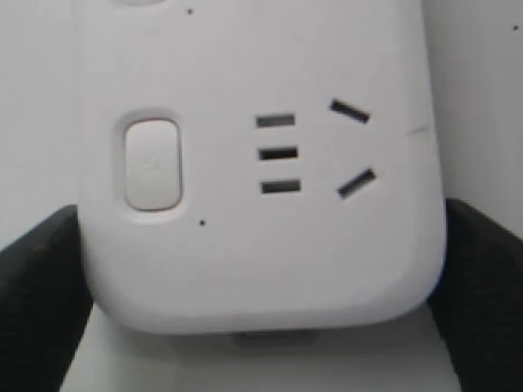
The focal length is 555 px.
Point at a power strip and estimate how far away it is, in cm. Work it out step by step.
Position in the image: (260, 65)
Edge pixels: (79, 104), (431, 96)
Apparent size = √((431 − 79)² + (104 − 96)²) = 352 px
True size ≈ 6.7 cm
Depth = focal length × true size ÷ apparent size = 555 × 6.7 ÷ 352 = 10.6 cm
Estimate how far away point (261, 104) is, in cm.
10.3
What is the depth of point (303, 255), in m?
0.099
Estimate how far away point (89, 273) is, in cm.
10.6
